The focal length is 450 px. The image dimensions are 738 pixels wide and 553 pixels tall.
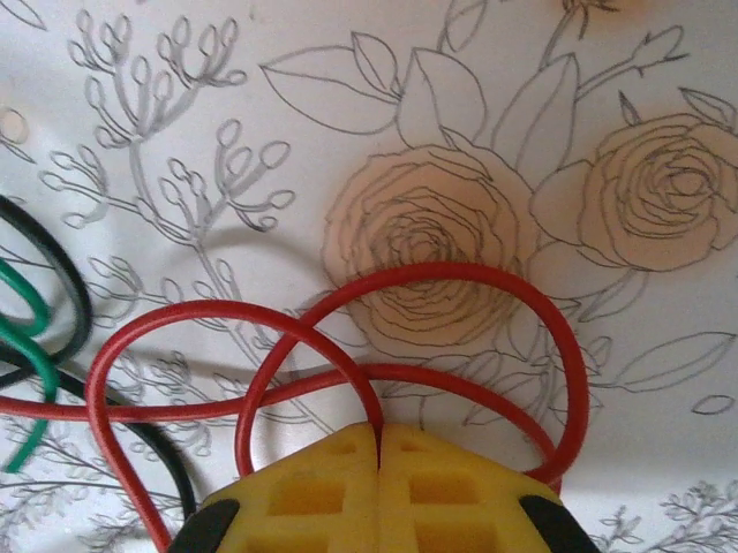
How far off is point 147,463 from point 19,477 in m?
0.040

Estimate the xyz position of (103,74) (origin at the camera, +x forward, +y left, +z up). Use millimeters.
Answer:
(87, 52, 39)

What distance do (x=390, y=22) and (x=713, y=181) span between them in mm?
59

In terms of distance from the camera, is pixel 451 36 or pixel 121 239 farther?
pixel 121 239

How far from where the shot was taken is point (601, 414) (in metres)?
0.086

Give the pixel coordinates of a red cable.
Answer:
(450, 273)

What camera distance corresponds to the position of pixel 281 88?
3.20 inches

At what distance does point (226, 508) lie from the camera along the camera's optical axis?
6.2 centimetres

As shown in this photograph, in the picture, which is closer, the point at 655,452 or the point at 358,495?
the point at 358,495

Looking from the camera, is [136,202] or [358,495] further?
[136,202]

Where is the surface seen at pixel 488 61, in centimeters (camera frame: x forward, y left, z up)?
(7.4, -1.9, 3.6)

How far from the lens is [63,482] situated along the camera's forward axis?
0.115 meters

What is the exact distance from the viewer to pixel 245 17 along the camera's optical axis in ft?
0.261

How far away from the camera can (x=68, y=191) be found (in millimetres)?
94

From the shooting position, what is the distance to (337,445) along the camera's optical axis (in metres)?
0.080

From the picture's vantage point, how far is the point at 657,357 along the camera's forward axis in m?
0.081

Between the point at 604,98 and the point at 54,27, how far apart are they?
0.102 m

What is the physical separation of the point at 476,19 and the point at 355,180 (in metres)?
0.033
